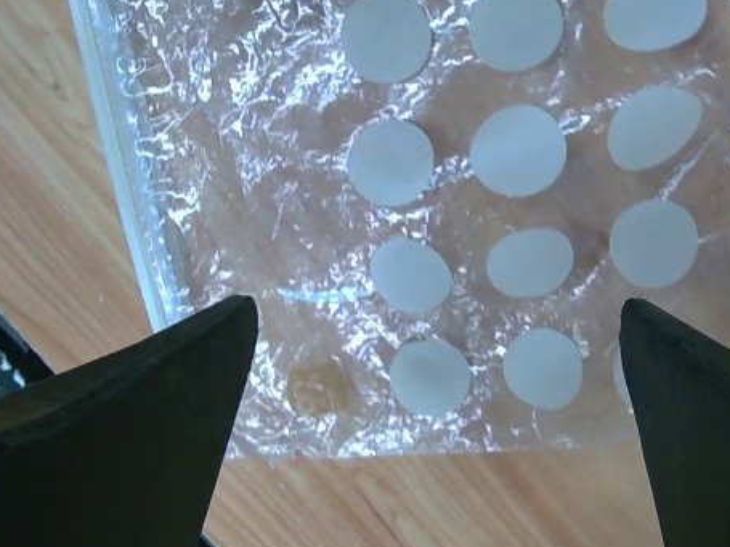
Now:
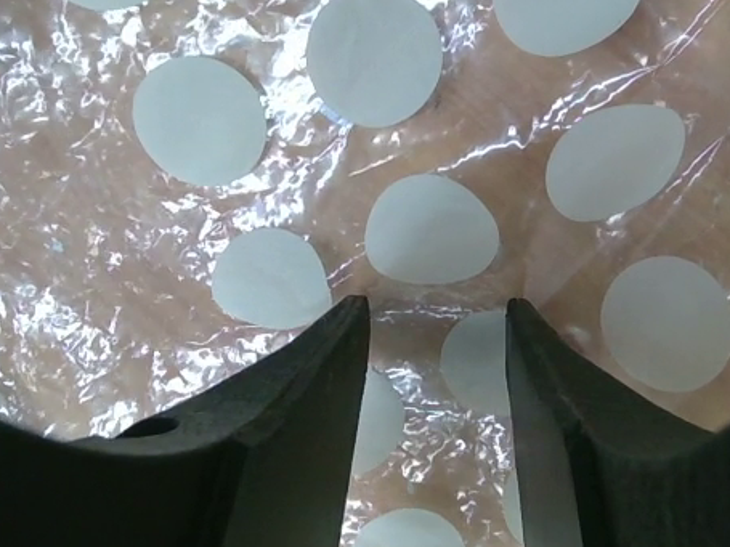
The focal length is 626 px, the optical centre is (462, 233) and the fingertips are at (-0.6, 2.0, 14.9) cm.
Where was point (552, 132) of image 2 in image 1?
[619, 102]
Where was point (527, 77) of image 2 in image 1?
[612, 62]
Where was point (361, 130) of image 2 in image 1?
[490, 70]
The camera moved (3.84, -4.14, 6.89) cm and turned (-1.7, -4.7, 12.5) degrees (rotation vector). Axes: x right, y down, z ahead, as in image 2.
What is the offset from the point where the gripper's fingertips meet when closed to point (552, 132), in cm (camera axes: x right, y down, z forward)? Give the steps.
In image 1: (619, 102)
Lens distortion: small
With the camera's turn undone = (619, 102) rotated by (1.7, 4.7, -12.5) degrees = (640, 42)
Disparity in y = 42 - 132 = -90 px
Pixels from centre = 42 - 233 = -191 px
Depth = (focal length · move down - pixels from centre · move ahead) / disparity = (626 · (-4.14) - (-191) · 6.89) / (-90) = (-2591.64 - (-1315.99)) / (-90) = -1275.65 / (-90) = 14.2 cm
Right of the camera = (x - centre x) · depth / focal length = (552 - 462) · 14.2 / 626 = 2.0 cm
Down from the camera = (y - centre y) · depth / focal length = (132 - 233) · 14.2 / 626 = -2.3 cm
Offset = (right, down, depth) - fingertips = (2.0, -2.3, 14.2) - (-0.6, 2.0, 14.9) = (2.6, -4.3, -0.7) cm
Between the fingers? no
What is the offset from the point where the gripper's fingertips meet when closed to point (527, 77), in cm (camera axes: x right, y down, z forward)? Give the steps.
In image 1: (612, 62)
Lens distortion: small
With the camera's turn undone = (612, 62) rotated by (1.7, 4.7, -12.5) degrees = (624, 3)
Disparity in x = 624 - 527 = 97 px
Pixels from centre = 624 - 462 = 162 px
Depth = (focal length · move right - pixels from centre · move ahead) / disparity = (626 · 3.84 - 162 · 6.89) / 97 = (2403.84 - 1116.18) / 97 = 1287.66 / 97 = 13.3 cm
Right of the camera = (x - centre x) · depth / focal length = (527 - 462) · 13.3 / 626 = 1.4 cm
Down from the camera = (y - centre y) · depth / focal length = (77 - 233) · 13.3 / 626 = -3.3 cm
Offset = (right, down, depth) - fingertips = (1.4, -3.3, 13.3) - (-0.6, 2.0, 14.9) = (2.0, -5.3, -1.6) cm
Between the fingers? no
